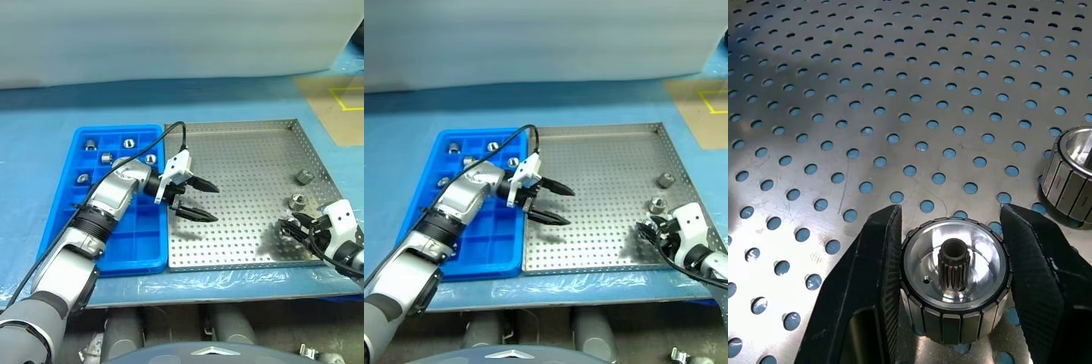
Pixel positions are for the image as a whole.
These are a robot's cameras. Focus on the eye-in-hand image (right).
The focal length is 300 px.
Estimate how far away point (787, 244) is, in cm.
13.4
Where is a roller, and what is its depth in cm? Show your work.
Position in the image: (955, 285)
Edge pixels: (956, 218), (956, 344)
Span in pixels = 344 − 218 = 126 px
Actual span ≈ 3.9 cm
Depth = focal length × actual span / span in pixels = 300 × 3.9 / 126 = 9.3 cm
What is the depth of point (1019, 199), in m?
0.140
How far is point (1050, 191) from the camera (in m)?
0.132
